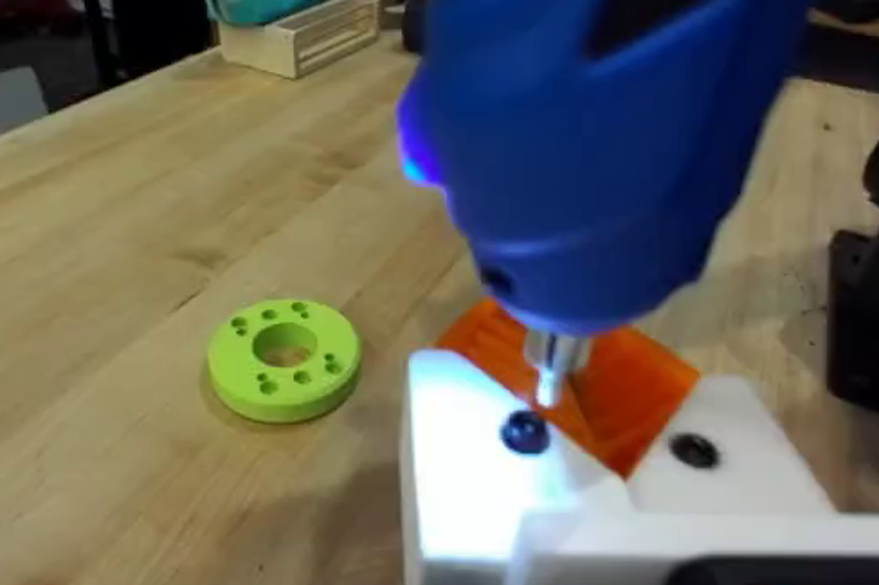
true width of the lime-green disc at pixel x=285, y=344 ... 9 cm
